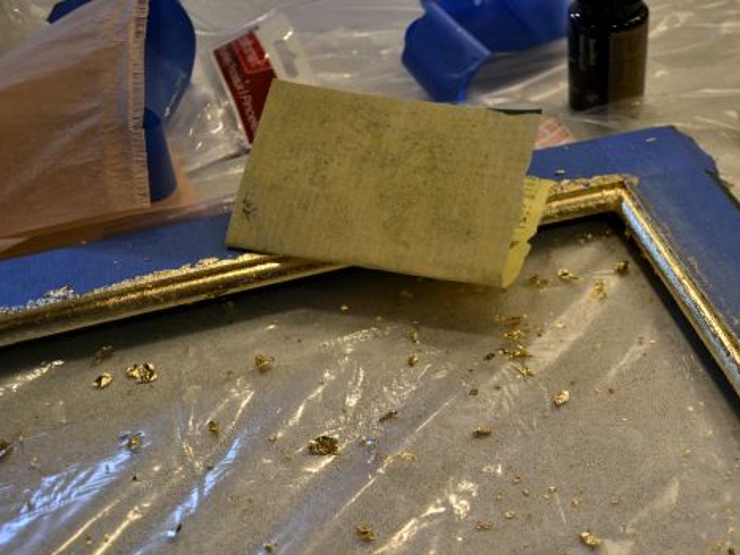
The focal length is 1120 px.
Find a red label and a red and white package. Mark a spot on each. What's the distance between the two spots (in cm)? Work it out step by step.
Red label: at (246, 78), depth ≈ 53.6 cm
Red and white package: at (233, 89), depth ≈ 53.9 cm
Offset across the image ≈ 0.8 cm
Depth offset = 53.9 − 53.6 = 0.3 cm
Distance = √(offset across the image² + depth offset²) = √(0.8² + 0.3²) = 0.9 cm
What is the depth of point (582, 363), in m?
0.428
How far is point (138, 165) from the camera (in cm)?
46.8
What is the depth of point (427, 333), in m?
0.440
